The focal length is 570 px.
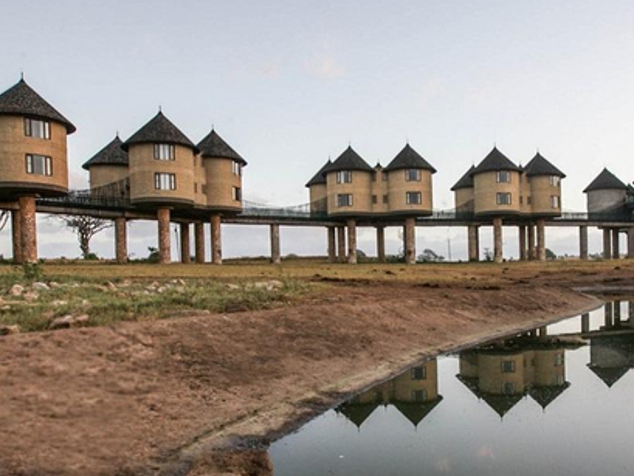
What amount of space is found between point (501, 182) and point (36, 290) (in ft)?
176

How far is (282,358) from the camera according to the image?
14534mm

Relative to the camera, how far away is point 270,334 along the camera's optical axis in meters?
16.0

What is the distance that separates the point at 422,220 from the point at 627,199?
101ft

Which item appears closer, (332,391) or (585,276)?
(332,391)

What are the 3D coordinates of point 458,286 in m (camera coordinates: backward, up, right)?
(-32.04, -2.79, 8.18)

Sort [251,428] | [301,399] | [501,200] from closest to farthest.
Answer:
1. [251,428]
2. [301,399]
3. [501,200]

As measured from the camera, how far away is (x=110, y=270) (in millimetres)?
39198

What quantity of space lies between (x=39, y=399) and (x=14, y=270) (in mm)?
25594

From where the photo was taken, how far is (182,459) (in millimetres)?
8612

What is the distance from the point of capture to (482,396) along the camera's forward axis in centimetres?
1279

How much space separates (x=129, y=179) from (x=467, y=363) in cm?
4366

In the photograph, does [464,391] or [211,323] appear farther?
[211,323]

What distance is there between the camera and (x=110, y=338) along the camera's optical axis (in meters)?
13.3

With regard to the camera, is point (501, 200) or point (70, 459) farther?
point (501, 200)

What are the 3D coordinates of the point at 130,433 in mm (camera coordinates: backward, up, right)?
(-9421, -3148, -2916)

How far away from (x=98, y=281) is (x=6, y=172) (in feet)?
67.4

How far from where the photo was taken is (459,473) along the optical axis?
797 centimetres

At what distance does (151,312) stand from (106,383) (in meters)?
5.64

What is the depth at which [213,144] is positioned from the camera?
58.6 meters

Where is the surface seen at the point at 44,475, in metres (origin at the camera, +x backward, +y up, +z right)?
(-7.71, -3.08, -3.46)

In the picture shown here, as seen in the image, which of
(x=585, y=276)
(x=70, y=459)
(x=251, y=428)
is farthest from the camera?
(x=585, y=276)

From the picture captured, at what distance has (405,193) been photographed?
2492 inches
